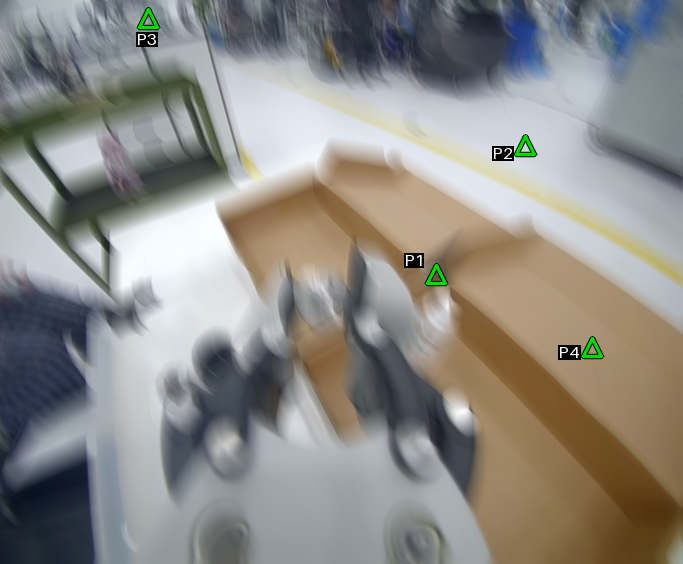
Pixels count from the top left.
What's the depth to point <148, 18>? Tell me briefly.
Its depth is about 4.34 m.
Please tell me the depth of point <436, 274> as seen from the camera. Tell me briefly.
That's 0.34 m.
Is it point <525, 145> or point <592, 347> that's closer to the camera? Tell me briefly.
Point <592, 347> is closer to the camera.
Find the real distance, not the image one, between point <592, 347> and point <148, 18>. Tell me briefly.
That's roughly 7.34 m.
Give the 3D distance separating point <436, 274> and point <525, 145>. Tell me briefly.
roughly 2.53 m
